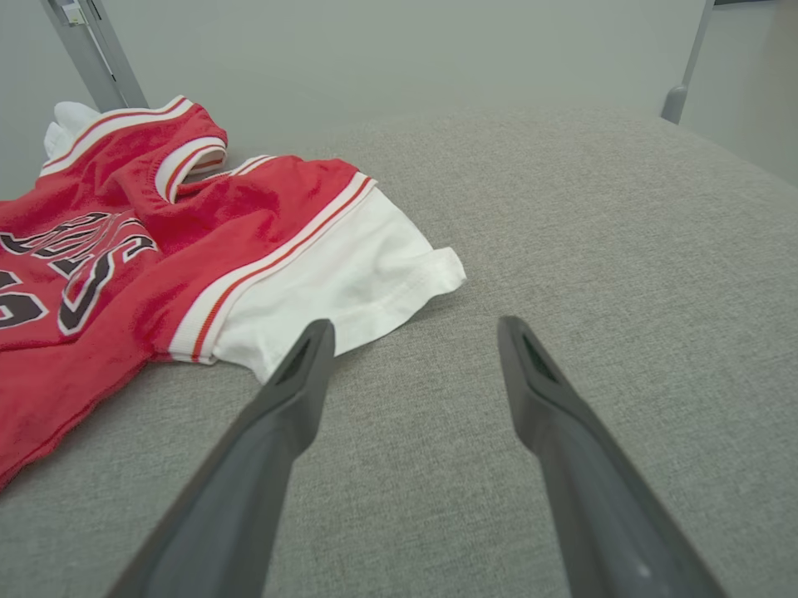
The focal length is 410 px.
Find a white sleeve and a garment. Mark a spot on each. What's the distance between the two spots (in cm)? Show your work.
White sleeve: at (370, 272), depth ≈ 20.2 cm
Garment: at (137, 267), depth ≈ 21.1 cm
Difference in the image plane ≈ 12.2 cm
Depth difference = 21.1 - 20.2 = 0.9 cm
Total distance = √(difference in the image plane² + depth difference²) = √(12.2² + 0.9²) = 12.2 cm
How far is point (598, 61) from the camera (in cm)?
73.4
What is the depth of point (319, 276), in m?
0.201
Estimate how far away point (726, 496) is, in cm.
14.4
